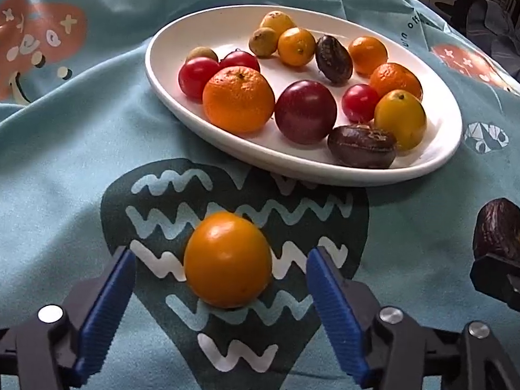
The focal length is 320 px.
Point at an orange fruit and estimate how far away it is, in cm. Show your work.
Position in the image: (228, 259)
Edges: (192, 232), (262, 292)
Apparent size = √((262 - 192)² + (292 - 232)²) = 92 px
Actual size ≈ 3.8 cm
Depth = focal length × actual size / apparent size = 320 × 3.8 / 92 = 13.2 cm
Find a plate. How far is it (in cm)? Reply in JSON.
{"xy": [444, 144], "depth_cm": 17.9}
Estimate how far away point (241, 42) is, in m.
0.300
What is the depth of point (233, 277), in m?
0.119
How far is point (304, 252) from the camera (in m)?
0.152
